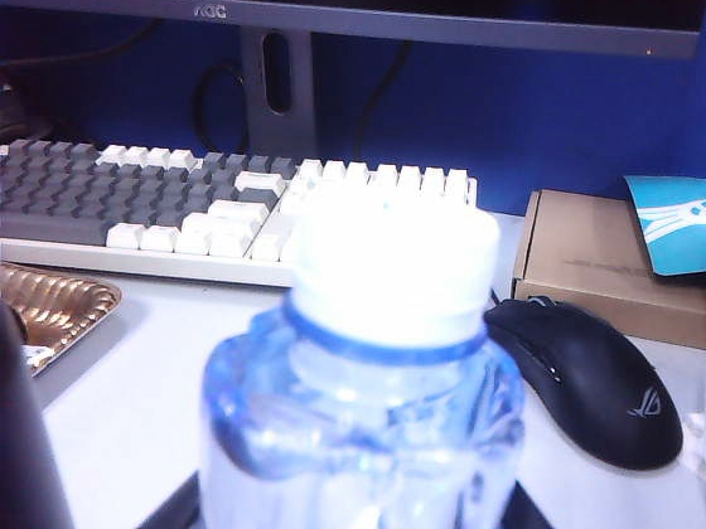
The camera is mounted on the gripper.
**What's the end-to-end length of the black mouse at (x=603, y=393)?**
10.7cm

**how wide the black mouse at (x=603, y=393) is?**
5.5cm

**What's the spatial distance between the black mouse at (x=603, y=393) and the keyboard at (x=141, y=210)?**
32.5cm

